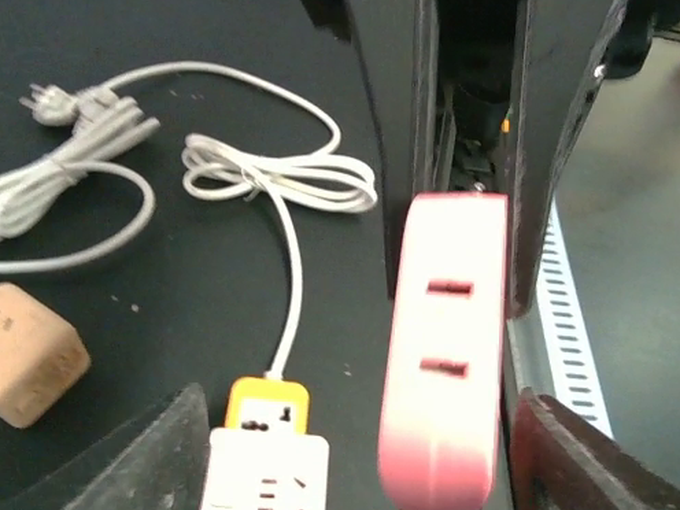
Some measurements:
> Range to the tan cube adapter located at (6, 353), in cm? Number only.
31.0
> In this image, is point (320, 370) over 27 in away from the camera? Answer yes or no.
No.
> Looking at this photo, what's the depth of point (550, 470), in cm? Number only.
8.7
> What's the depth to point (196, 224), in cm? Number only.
45.2
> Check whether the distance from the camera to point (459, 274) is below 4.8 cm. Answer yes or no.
No.
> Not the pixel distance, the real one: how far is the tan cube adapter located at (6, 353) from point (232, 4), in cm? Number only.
49.8
